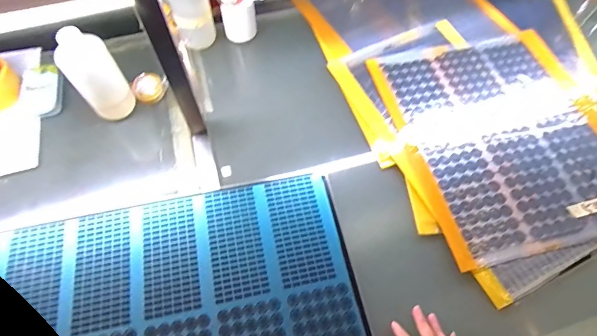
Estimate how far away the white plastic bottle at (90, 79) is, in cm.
60.3
